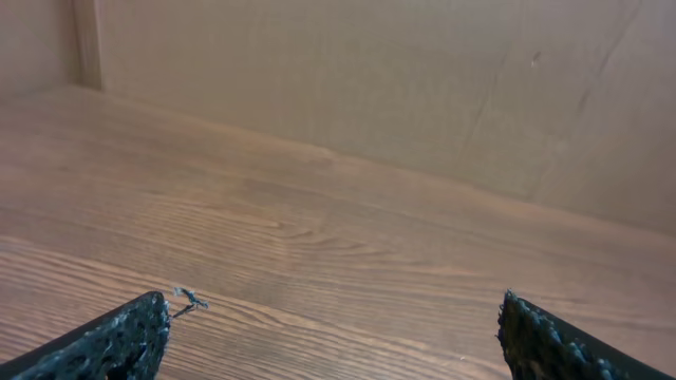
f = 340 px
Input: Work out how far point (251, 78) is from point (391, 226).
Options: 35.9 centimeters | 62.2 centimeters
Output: 35.9 centimeters
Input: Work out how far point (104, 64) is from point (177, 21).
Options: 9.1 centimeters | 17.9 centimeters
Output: 17.9 centimeters
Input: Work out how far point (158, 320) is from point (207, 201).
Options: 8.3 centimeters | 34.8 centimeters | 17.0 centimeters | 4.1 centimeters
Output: 34.8 centimeters
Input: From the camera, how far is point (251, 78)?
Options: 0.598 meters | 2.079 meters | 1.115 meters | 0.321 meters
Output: 0.598 meters
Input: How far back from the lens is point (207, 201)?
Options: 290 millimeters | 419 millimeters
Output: 419 millimeters
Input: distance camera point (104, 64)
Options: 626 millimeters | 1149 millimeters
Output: 626 millimeters
